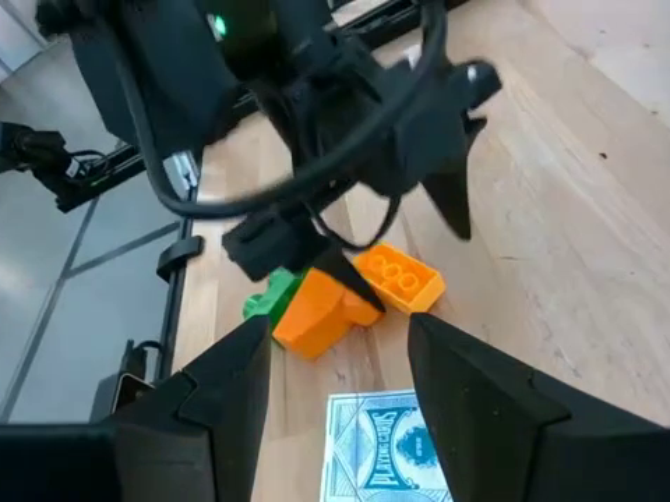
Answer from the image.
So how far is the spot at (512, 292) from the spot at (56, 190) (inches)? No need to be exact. about 27 inches
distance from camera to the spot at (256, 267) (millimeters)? about 222 millimeters
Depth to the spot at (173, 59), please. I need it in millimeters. about 145 millimeters
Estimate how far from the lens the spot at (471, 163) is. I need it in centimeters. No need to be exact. about 39 centimeters
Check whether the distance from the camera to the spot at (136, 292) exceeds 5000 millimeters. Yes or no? no
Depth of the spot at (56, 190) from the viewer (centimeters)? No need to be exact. about 67 centimeters
